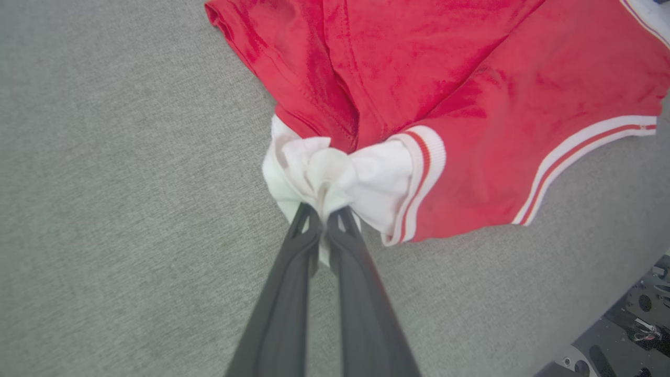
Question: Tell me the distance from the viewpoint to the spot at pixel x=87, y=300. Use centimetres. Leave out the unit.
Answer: 13.6

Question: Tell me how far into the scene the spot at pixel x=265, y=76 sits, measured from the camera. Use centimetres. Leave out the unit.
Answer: 16.6

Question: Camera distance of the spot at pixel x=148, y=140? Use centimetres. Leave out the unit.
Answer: 15.9

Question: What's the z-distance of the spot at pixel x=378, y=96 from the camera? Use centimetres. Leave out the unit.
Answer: 17.0

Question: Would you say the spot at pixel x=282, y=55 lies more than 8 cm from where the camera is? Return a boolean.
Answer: true

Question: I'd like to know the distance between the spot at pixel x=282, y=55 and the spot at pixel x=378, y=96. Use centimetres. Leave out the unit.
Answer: 6.8

